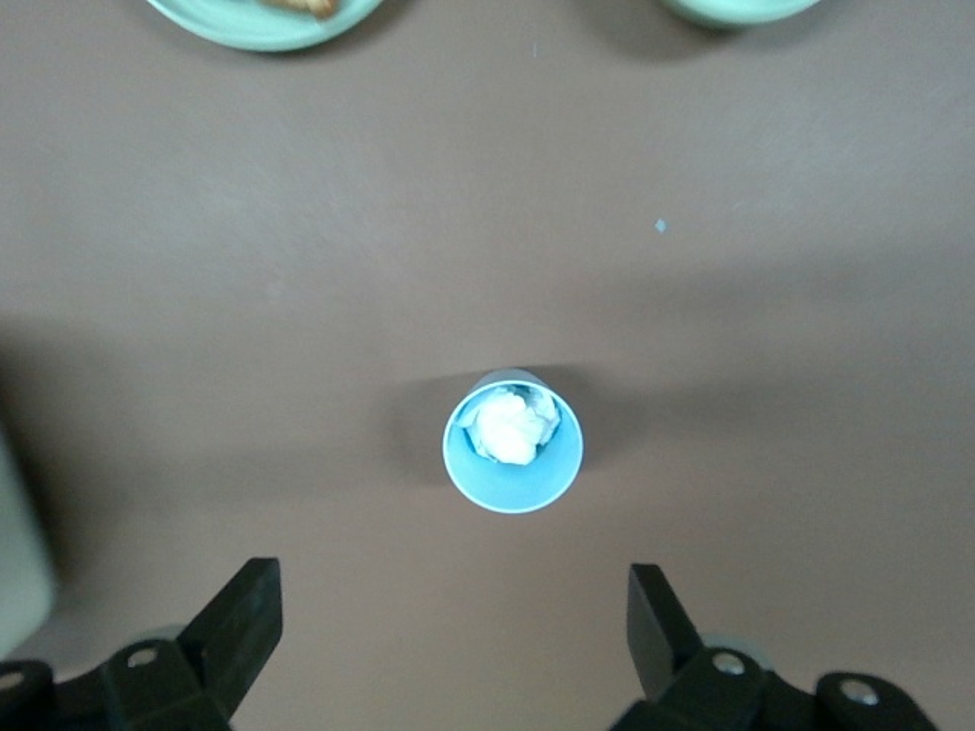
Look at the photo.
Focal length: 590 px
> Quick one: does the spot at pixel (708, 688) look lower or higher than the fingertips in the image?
lower
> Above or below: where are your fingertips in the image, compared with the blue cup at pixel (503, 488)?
below
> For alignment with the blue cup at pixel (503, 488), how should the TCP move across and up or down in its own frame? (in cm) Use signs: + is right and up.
+1.7, -2.5
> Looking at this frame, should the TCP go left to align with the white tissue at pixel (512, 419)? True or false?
false
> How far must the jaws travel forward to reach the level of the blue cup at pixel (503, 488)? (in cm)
19.4
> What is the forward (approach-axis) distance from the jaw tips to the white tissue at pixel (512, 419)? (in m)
0.201
